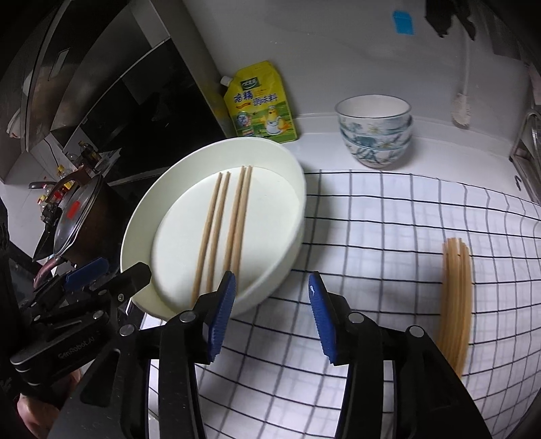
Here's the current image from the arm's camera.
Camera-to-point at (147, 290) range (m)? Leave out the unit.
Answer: 0.251
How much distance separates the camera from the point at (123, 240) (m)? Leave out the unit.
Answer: 0.268
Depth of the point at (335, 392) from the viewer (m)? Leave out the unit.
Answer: 0.161
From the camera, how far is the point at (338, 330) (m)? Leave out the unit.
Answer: 0.072
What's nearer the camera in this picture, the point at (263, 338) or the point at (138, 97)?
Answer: point at (263, 338)
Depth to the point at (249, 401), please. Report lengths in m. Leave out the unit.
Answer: 0.177
